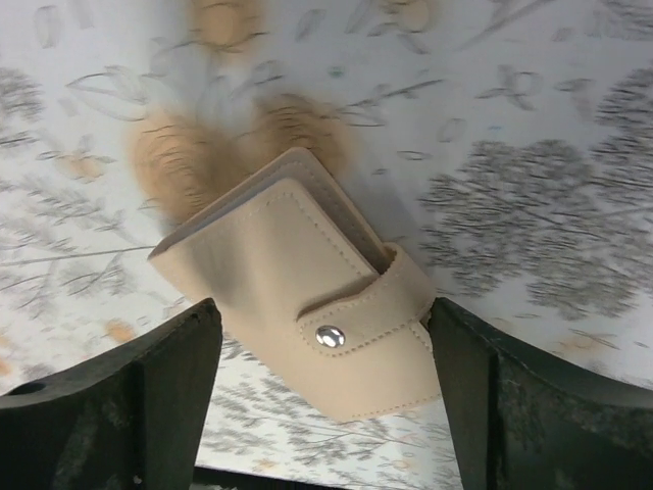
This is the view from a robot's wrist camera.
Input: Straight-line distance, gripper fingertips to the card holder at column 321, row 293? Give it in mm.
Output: My estimate: 21 millimetres.
